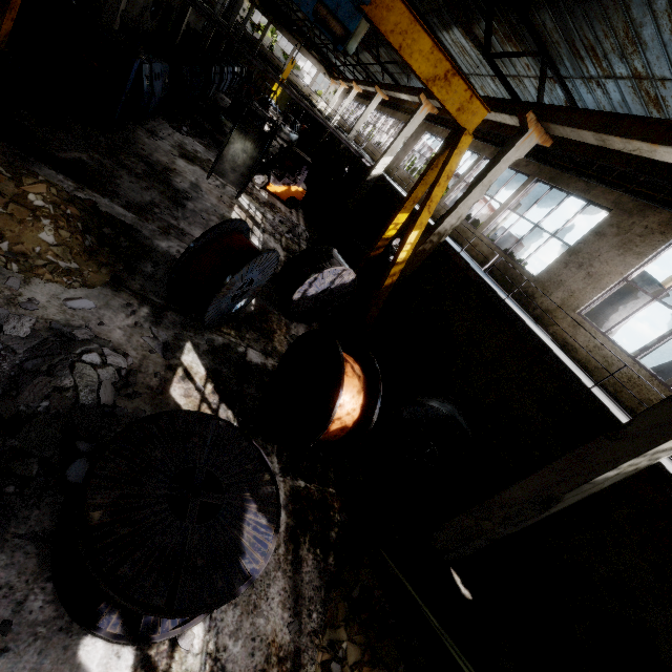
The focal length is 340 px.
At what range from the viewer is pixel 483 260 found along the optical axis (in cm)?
1281

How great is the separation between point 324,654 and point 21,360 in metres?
5.24

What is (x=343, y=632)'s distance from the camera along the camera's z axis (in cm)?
445

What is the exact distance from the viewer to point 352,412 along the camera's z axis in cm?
543

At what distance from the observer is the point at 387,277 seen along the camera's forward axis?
10.2 meters

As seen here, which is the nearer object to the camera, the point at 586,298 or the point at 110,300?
the point at 110,300

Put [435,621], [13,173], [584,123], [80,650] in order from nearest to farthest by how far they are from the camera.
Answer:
[80,650] → [435,621] → [13,173] → [584,123]

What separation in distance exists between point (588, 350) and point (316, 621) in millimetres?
8535

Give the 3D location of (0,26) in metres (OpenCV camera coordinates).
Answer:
(-7.55, -6.96, 7.56)

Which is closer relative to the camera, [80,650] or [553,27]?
[80,650]

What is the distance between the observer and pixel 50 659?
9.19ft

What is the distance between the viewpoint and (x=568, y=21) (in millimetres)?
8320

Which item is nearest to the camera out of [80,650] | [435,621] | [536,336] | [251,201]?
[80,650]

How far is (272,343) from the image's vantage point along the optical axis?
7.96m

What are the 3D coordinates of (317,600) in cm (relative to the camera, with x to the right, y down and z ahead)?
(-25, 356, 453)

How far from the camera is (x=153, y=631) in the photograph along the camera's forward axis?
328 centimetres

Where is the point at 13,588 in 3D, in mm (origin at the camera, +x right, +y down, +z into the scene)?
(-2819, 2205, 2934)

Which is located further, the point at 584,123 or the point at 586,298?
the point at 586,298

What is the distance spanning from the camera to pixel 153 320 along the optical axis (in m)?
6.09

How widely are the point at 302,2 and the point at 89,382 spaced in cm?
831

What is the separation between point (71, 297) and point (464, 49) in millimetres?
16898

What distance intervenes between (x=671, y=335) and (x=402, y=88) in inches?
768

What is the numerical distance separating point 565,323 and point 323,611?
9019mm
